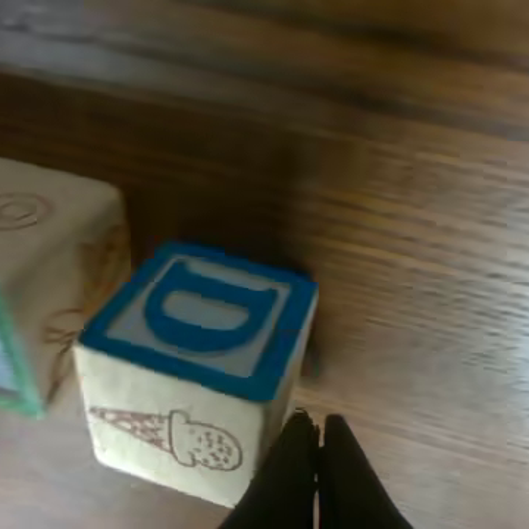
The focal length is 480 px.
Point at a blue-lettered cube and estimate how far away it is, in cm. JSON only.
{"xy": [190, 347], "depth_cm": 6.7}
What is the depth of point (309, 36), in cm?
6.5
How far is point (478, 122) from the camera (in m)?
0.066
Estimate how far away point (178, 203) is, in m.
0.085
